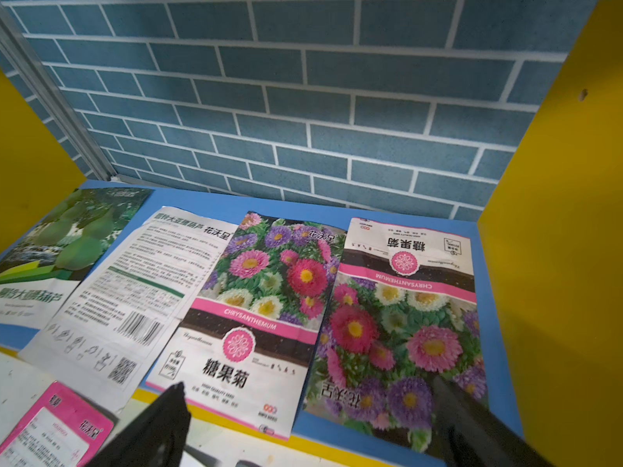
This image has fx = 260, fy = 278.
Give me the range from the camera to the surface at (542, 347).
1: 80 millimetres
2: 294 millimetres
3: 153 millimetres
3
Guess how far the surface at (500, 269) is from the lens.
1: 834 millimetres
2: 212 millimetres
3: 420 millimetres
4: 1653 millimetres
2
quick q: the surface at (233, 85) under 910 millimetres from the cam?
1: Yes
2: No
1
